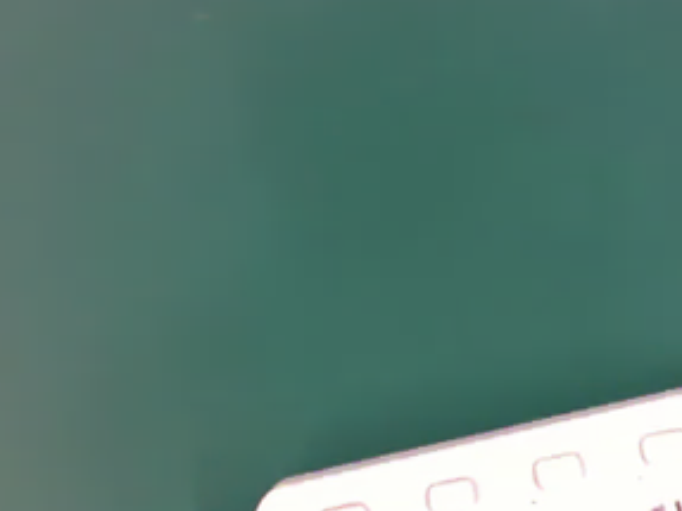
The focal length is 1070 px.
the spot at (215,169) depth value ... 33.3cm
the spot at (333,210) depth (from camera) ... 32.6cm
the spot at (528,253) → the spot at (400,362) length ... 5.1cm
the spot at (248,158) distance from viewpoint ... 33.1cm
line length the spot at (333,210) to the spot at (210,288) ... 4.4cm
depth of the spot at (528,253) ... 31.5cm
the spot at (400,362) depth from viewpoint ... 32.1cm
